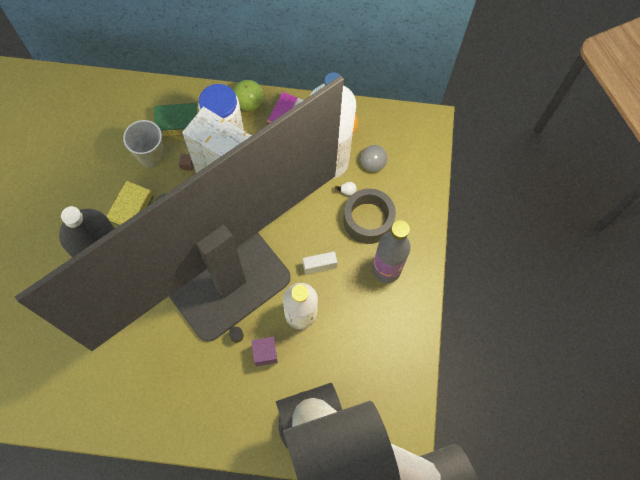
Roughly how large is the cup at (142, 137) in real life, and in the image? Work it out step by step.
True size ≈ 9.4 cm
Endpoints: (131, 125), (162, 160)
Size in pixels = √((162 − 131)² + (160 − 125)²) = 47 px
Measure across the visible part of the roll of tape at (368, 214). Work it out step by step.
True size ≈ 11.2 cm
Endpoints: (362, 242), (375, 189)
Size in pixels = √((375 − 362)² + (242 − 189)²) = 55 px
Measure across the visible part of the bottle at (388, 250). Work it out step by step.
True size ≈ 5.6 cm
Endpoints: (378, 247), (407, 256)
Size in pixels = √((407 − 378)² + (256 − 247)²) = 30 px
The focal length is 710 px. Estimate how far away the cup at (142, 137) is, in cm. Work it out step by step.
Distance = focal length × true size ÷ size in pixels = 710 × 9.4 ÷ 47 = 142.0 cm
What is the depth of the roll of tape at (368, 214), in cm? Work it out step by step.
Distance = focal length × true size ÷ size in pixels = 710 × 11.2 ÷ 55 = 144.6 cm
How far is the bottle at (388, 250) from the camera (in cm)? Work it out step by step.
Distance = focal length × true size ÷ size in pixels = 710 × 5.6 ÷ 30 = 132.5 cm
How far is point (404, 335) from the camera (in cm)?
138.5
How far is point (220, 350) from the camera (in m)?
1.37
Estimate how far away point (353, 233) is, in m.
1.43
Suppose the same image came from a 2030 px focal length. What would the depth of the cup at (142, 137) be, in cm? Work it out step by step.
Distance = focal length × true size ÷ size in pixels = 2030 × 9.4 ÷ 47 = 406.0 cm
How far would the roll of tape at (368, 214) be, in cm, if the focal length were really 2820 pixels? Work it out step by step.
Distance = focal length × true size ÷ size in pixels = 2820 × 11.2 ÷ 55 = 574.3 cm
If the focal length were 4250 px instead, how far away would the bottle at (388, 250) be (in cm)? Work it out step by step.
Distance = focal length × true size ÷ size in pixels = 4250 × 5.6 ÷ 30 = 793.3 cm
